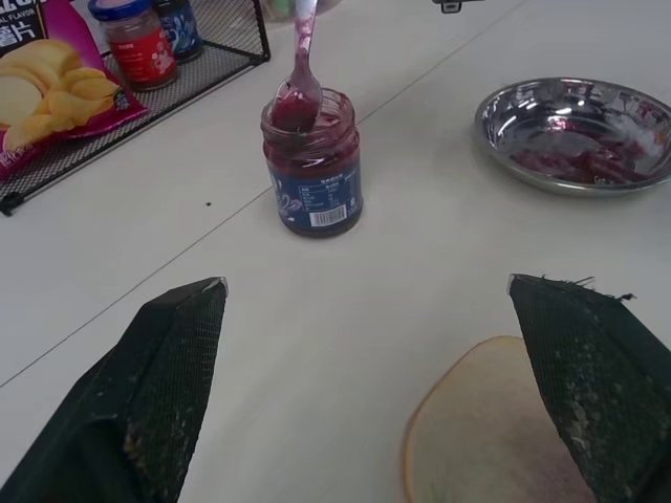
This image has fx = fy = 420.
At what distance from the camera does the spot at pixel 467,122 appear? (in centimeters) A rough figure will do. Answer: 34 centimeters
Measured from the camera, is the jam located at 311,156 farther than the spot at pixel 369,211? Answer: No
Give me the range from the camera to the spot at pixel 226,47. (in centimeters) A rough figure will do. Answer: 48 centimeters
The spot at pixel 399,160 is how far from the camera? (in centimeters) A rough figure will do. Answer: 32 centimeters
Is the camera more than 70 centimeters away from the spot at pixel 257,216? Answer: No
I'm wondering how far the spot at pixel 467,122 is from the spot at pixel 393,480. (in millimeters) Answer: 280 millimeters
